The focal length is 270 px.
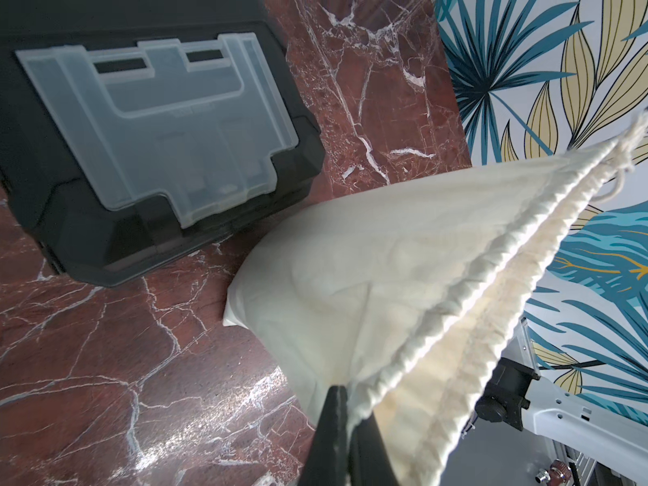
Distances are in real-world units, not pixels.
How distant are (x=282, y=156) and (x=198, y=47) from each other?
83 millimetres

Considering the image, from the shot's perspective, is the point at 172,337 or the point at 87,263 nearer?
the point at 87,263

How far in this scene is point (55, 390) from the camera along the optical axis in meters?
0.28

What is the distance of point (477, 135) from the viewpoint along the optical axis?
0.65 meters

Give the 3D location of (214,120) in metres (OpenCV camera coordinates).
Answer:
(-0.072, -0.076, 0.188)

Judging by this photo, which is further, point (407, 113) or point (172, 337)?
point (407, 113)

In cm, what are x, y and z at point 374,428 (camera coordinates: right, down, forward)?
(1.4, 4.6, 7.1)

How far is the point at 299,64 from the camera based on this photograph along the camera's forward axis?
0.43 m

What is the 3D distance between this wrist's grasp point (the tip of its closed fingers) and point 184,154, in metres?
0.16

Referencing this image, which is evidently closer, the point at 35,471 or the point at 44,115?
the point at 44,115

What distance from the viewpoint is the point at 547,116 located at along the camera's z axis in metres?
0.52

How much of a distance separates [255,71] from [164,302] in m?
0.25

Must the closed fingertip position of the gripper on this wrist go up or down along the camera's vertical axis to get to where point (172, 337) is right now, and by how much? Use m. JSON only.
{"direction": "down", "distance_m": 0.051}

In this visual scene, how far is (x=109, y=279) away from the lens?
209 millimetres

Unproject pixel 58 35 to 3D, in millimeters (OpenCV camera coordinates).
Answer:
(-139, -103, 156)

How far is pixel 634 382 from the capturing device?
517 mm

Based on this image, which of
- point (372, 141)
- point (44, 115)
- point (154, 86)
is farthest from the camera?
point (372, 141)

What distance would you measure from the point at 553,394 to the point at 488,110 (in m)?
0.56

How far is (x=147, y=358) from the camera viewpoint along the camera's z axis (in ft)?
1.02

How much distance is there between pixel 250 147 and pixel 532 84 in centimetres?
63.9

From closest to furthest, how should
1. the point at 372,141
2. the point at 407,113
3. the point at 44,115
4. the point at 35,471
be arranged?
1. the point at 44,115
2. the point at 35,471
3. the point at 372,141
4. the point at 407,113

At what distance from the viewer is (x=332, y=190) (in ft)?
1.45

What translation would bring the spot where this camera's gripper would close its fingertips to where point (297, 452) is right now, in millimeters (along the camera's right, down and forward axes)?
(-42, 219, 283)

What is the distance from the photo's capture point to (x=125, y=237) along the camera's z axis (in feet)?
0.55

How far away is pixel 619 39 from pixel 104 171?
72.4 cm

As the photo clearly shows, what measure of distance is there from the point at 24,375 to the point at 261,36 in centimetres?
34.8

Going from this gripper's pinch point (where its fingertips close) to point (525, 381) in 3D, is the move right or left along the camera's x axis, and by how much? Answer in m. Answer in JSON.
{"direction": "right", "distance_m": 0.301}
